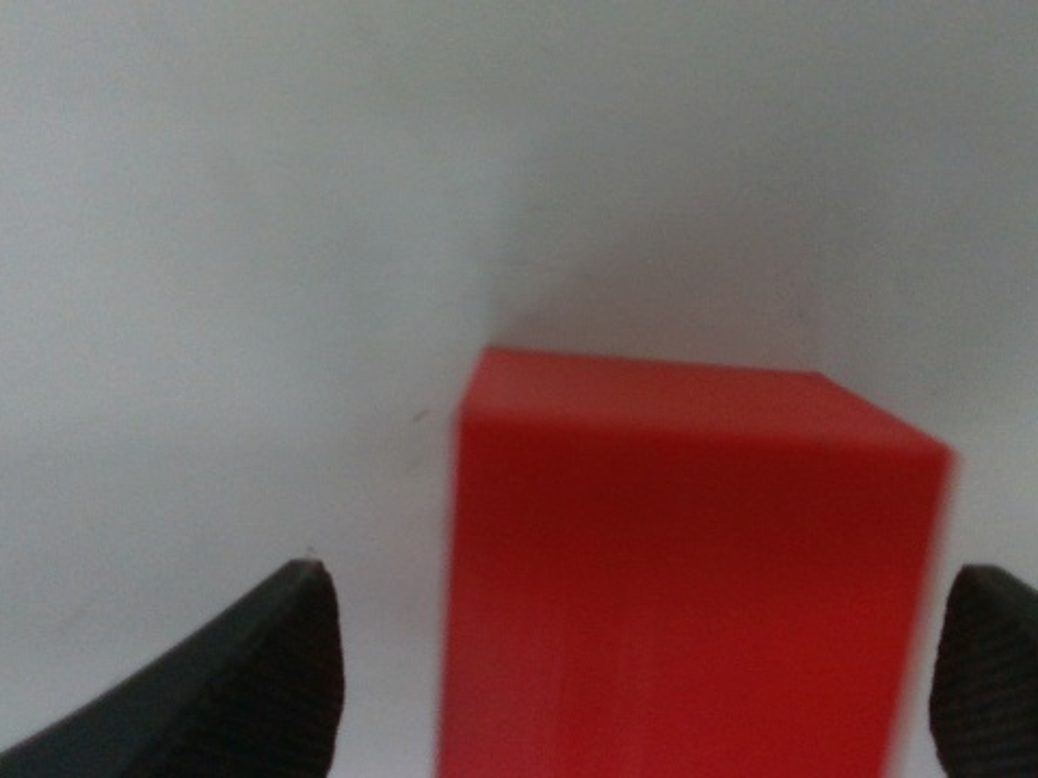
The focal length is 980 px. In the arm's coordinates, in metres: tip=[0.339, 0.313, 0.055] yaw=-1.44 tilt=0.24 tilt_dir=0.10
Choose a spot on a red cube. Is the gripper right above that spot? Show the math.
Red cube: at (697, 500)
Where the gripper would land: (633, 643)
Gap right in the picture ≈ 0.007 m
Gap up in the picture ≈ 0.018 m
Picture right, in the arm's axes = (cos(yaw), sin(yaw)) = (cos(-1.44), sin(-1.44)) = (0.130, -0.991)
Picture up, in the arm's axes = (-sin(yaw), cos(yaw)) = (0.991, 0.130)
Move = gap right · picture right + gap up · picture up = 0.007 · (0.130, -0.991) + 0.018 · (0.991, 0.130) = (0.019, -0.005) m
New position = tip + move = (0.339, 0.313) + (0.019, -0.005) = (0.358, 0.308) m
Distance to move = √(0.019² + (-0.005)²) = 0.01965 m
Lined up (within 0.02 m)? 0.01965 < 0.02, so yes
